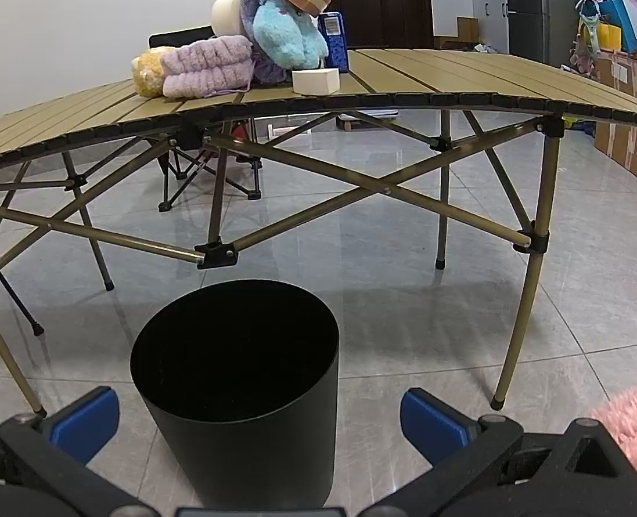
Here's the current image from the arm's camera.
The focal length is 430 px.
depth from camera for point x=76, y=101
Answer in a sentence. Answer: Point x=76, y=101 is at a depth of 25.1 inches.
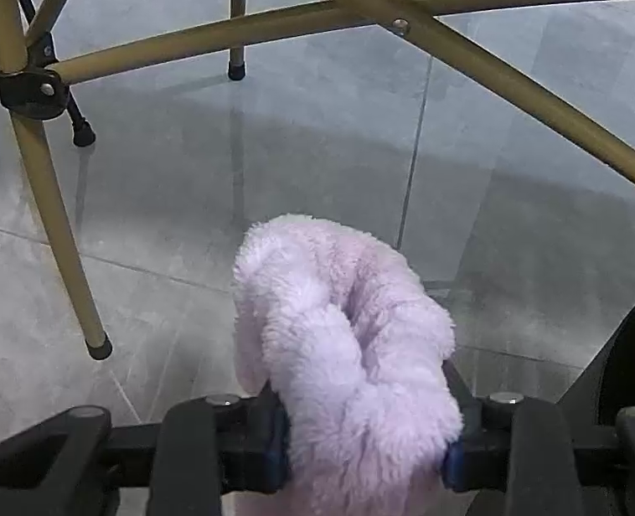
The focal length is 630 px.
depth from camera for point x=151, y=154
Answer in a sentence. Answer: Point x=151, y=154 is at a depth of 27.8 inches.
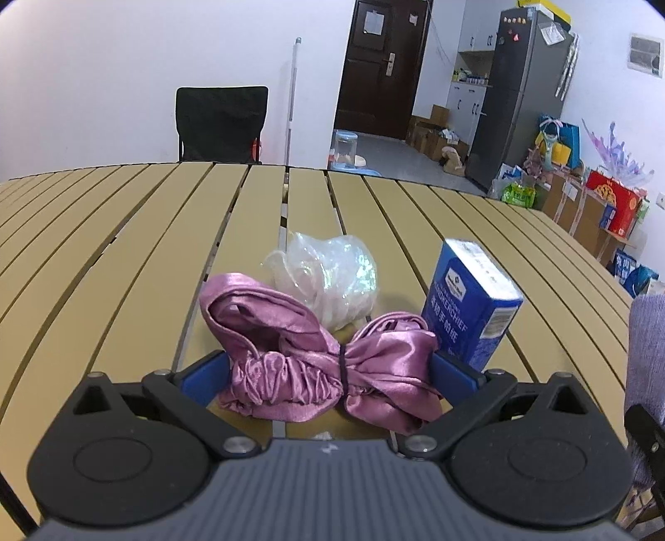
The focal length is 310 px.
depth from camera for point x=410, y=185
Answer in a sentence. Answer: Point x=410, y=185 is at a depth of 19.3 inches.
